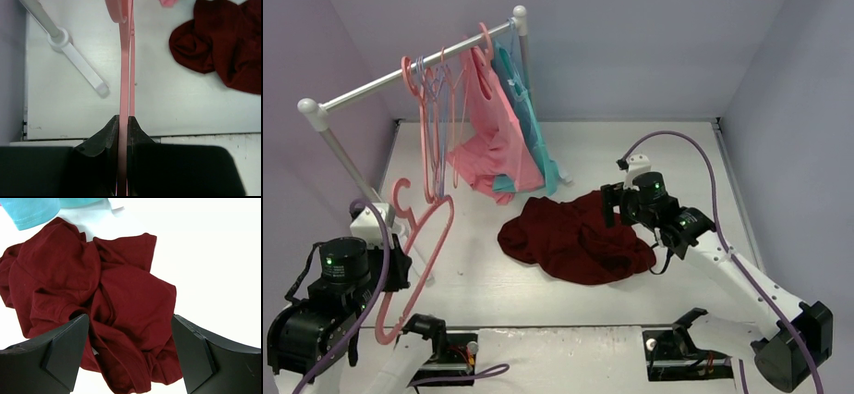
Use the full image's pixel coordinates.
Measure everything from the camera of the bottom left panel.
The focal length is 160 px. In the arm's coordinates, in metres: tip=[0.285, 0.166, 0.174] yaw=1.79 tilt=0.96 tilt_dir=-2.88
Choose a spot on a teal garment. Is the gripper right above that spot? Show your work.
Teal garment: at (28, 210)
Where the gripper would land: (134, 315)
Offset right in the image ≈ -0.121 m
Offset up in the image ≈ 0.126 m
Image right, in the arm's axes = (cos(yaw), sin(yaw)) = (cos(1.79), sin(1.79)) = (-0.217, 0.976)
Image up, in the arm's axes = (-sin(yaw), cos(yaw)) = (-0.976, -0.217)
Move = offset right × image right + offset up × image up = -0.121 × (-0.217, 0.976) + 0.126 × (-0.976, -0.217) = (-0.097, -0.145) m
Goal = tip + move = (0.285, 0.166) + (-0.097, -0.145) = (0.188, 0.021) m
Length of the move = √((-0.097)² + (-0.145)²) = 0.174 m
Lined up (within 0.02 m)? 0.174 ≥ 0.02, so no
